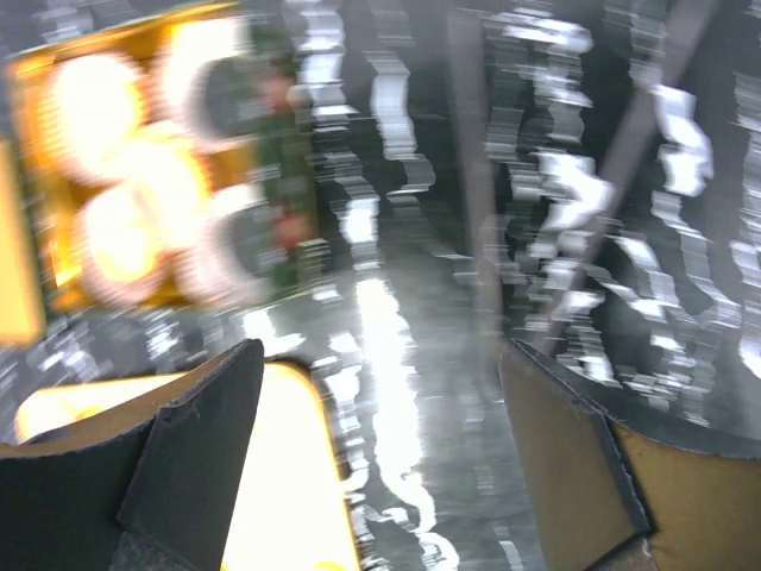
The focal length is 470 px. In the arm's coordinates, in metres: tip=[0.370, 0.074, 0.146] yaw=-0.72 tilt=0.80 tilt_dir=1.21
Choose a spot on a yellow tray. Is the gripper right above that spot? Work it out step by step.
Yellow tray: pixel (289, 524)
Where the gripper would land: (461, 292)
Error right in the picture ≈ -0.127 m
Error up in the picture ≈ -0.182 m
Picture right, in the arm's axes = (cos(yaw), sin(yaw)) = (cos(-0.72), sin(-0.72)) = (0.752, -0.659)
Picture up, in the arm's axes = (-sin(yaw), cos(yaw)) = (0.659, 0.752)
Move = error right × picture right + error up × picture up = -0.127 × (0.752, -0.659) + (-0.182) × (0.659, 0.752) = (-0.215, -0.053) m
New position = tip + move = (0.370, 0.074) + (-0.215, -0.053) = (0.155, 0.021) m
Length of the move = √((-0.215)² + (-0.053)²) = 0.221 m
Lined up (within 0.02 m)? 0.221 ≥ 0.02, so no
